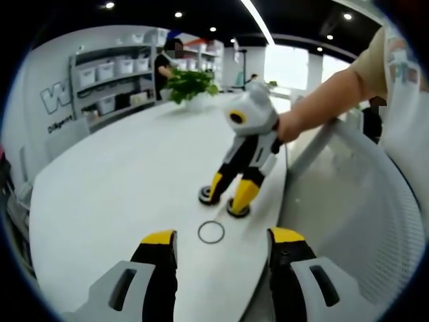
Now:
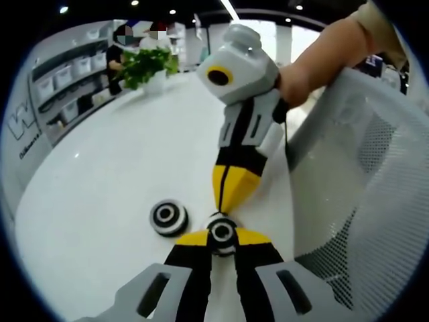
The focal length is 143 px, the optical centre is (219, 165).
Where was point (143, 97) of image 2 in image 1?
[184, 111]
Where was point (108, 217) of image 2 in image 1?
[163, 191]
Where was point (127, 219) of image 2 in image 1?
[180, 193]
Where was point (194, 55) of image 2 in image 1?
[229, 74]
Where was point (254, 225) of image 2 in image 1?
[257, 207]
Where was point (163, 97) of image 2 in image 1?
[203, 116]
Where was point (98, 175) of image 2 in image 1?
[153, 165]
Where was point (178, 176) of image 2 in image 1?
hidden
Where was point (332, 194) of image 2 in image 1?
[310, 200]
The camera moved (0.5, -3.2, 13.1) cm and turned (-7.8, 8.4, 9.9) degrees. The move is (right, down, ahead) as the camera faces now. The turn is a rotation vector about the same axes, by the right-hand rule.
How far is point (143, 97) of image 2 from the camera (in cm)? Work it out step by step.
Same point in image 1: (184, 111)
Lens distortion: too large to triangulate
Estimated depth ≈ 66.8 cm
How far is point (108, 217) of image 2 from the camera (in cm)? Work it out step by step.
Same point in image 1: (163, 191)
Lens distortion: too large to triangulate
Estimated depth ≈ 14.9 cm
